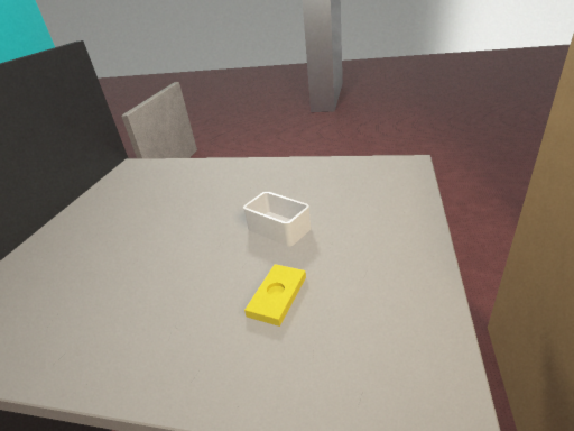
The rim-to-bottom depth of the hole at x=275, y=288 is 8 millimeters.
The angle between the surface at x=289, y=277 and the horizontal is 0 deg.
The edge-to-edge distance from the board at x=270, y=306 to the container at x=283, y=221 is 66 millimeters.
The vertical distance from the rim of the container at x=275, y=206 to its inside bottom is 46 millimeters.
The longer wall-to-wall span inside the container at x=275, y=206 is 104 millimeters.
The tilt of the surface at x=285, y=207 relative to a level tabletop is 90 deg.
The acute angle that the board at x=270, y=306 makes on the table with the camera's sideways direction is 66 deg.
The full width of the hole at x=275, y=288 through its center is 27 millimeters.
